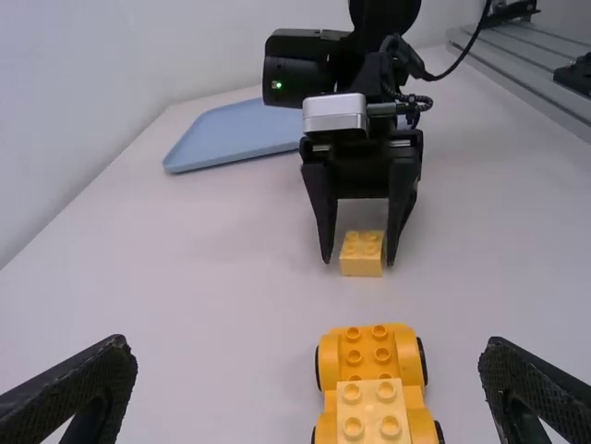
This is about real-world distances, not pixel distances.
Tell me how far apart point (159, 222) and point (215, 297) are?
0.172 metres

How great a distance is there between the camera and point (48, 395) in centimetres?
6.5

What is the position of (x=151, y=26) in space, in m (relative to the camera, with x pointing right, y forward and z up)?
(-0.340, 0.801, 0.446)

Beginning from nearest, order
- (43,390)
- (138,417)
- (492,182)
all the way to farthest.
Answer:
(43,390) → (138,417) → (492,182)

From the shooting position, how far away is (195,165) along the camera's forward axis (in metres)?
0.526

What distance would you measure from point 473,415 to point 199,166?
0.458 meters

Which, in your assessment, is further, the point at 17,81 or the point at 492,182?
the point at 17,81

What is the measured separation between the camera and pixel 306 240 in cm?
34.1

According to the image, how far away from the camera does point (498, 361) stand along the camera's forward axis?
0.087 m

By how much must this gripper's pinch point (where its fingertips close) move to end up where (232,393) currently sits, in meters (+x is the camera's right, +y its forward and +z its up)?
(-0.046, 0.134, -0.073)

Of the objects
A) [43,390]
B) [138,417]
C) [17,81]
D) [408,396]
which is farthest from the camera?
[17,81]

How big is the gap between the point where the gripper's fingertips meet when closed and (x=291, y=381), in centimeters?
14.7

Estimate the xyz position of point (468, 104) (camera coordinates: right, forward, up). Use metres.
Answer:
(0.238, 0.516, 0.174)

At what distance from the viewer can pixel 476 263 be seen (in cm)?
27.4

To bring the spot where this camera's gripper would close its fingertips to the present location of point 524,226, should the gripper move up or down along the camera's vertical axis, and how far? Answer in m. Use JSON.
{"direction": "up", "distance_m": 0.034}

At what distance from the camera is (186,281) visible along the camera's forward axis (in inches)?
13.00

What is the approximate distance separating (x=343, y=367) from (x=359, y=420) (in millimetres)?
46

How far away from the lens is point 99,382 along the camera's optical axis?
0.261 feet

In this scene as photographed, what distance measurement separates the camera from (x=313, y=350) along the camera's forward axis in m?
0.243

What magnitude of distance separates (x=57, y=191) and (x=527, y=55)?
0.741 metres

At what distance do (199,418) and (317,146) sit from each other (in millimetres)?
208

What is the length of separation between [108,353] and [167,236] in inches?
13.28

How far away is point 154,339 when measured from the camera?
281 millimetres

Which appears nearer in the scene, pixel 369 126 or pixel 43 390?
pixel 43 390

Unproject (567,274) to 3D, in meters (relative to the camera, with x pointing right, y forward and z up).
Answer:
(0.183, 0.248, -0.034)

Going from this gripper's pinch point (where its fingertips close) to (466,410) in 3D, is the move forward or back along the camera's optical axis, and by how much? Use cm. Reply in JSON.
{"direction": "forward", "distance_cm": 9.7}

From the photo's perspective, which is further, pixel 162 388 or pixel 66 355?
pixel 66 355
